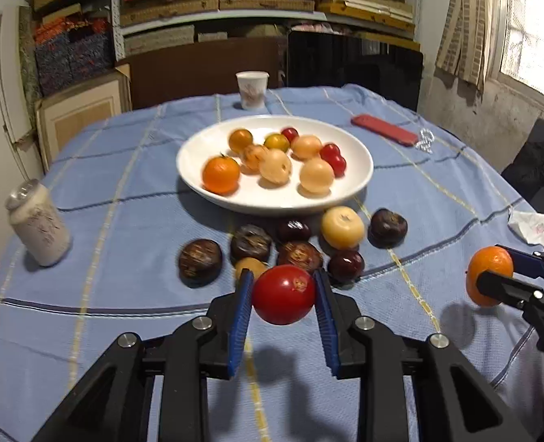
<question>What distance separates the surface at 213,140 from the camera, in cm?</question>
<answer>36.4 cm from the camera.</answer>
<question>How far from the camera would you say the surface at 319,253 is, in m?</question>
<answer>Roughly 0.219 m.</answer>
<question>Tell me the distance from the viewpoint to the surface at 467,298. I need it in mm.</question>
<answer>I'd say 185 mm.</answer>
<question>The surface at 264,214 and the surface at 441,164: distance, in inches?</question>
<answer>Around 14.0 in.</answer>
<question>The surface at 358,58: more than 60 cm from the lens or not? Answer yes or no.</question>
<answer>yes</answer>
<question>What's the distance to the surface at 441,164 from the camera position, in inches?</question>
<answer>It's roughly 14.7 in from the lens.</answer>
